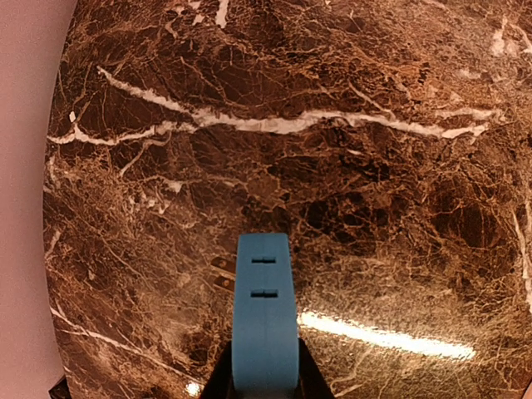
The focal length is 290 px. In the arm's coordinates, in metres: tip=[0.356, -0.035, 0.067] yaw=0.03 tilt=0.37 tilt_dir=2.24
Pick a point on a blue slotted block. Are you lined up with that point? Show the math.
Blue slotted block: at (264, 307)
Spot straight below the gripper: (287, 291)
Error right in the image ≈ 0.002 m
Error up in the image ≈ 0.024 m (measured parallel to the ground, though from here the point appears below the landing spot)
Image right, in the arm's axes = (cos(yaw), sin(yaw)) = (cos(0.03), sin(0.03)) = (1.000, 0.030)
Image up, in the arm's axes = (-sin(yaw), cos(yaw)) = (-0.030, 1.000)
Move = error right · image right + error up · image up = 0.002 · (1.000, 0.030) + 0.024 · (-0.030, 1.000) = (0.001, 0.024) m
Goal = tip + move = (0.356, -0.035) + (0.001, 0.024) = (0.357, -0.011) m
Length of the move = √(0.001² + 0.024²) = 0.024 m
Lined up (within 0.02 m)? 0.024 ≥ 0.02, so no
